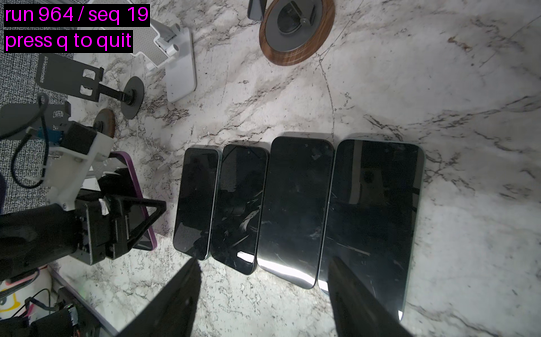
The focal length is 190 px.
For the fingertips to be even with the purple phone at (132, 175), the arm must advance 15.9 centimetres.
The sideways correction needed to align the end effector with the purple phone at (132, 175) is 17.1 centimetres left.
